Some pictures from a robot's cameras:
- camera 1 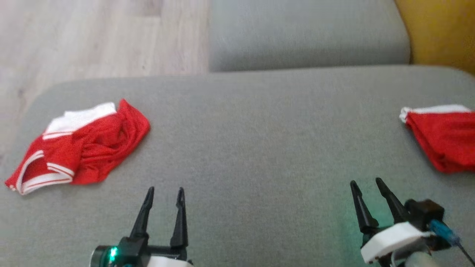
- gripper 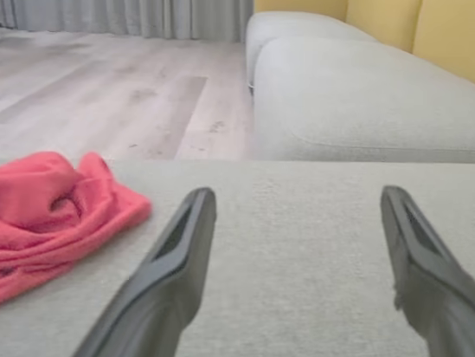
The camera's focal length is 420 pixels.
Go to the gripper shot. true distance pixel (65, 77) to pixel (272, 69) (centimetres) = 154.1
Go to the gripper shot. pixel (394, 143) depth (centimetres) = 63.8
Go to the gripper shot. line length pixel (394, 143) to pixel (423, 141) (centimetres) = 4.9
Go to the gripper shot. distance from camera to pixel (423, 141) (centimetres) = 64.0
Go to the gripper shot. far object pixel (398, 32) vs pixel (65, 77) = pixel (65, 77)
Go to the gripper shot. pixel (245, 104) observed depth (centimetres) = 200.1
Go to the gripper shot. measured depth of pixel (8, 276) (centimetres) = 26.2
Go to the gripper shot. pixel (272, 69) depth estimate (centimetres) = 115.5
